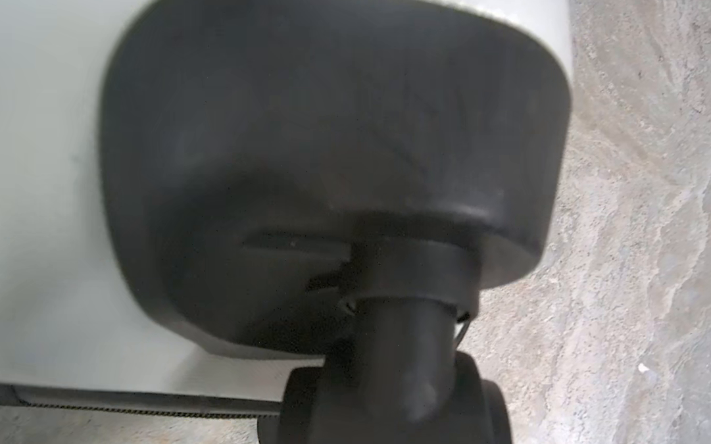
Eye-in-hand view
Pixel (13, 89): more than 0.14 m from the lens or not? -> No
